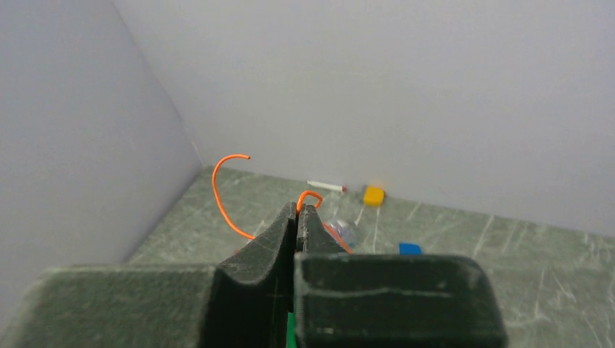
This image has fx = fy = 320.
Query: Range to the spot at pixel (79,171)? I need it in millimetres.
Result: 653
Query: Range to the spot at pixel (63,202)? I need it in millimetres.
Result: 633
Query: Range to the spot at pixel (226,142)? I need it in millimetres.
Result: 866
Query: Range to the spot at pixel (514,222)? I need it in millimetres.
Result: 647
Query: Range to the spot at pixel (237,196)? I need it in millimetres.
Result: 848
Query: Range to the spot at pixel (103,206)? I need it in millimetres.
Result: 711
